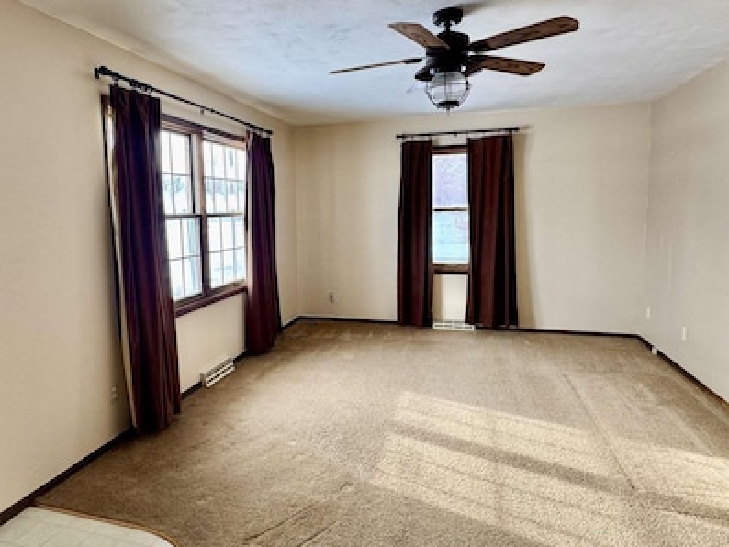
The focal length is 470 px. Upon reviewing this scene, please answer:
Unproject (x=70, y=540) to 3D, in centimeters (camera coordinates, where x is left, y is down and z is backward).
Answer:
(136, 123, -207)

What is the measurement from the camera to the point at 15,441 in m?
2.21

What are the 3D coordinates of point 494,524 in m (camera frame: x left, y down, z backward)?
(-0.59, 1.16, -2.27)

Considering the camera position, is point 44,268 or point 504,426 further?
point 504,426

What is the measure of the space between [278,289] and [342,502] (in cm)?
326

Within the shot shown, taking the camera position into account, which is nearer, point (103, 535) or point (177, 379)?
point (103, 535)

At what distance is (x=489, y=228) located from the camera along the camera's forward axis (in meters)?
5.43

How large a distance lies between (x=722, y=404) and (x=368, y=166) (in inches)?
157

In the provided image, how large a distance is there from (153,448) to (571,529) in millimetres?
2329

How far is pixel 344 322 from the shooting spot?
6057mm

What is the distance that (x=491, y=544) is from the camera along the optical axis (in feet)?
7.01

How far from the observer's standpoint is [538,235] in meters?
5.46

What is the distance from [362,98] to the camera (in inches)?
175

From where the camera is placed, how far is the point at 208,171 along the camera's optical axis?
402cm

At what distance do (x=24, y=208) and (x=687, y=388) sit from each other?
476 cm

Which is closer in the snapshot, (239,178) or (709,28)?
(709,28)

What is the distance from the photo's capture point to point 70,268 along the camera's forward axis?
8.33ft

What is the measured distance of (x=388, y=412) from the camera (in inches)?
136

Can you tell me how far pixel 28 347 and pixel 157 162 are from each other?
137 cm

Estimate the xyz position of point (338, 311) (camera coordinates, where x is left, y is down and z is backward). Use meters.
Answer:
(0.37, 0.48, -6.14)

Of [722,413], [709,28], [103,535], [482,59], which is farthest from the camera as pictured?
[722,413]

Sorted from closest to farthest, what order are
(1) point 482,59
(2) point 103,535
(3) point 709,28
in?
1. (2) point 103,535
2. (1) point 482,59
3. (3) point 709,28

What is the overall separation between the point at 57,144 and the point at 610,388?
425 cm
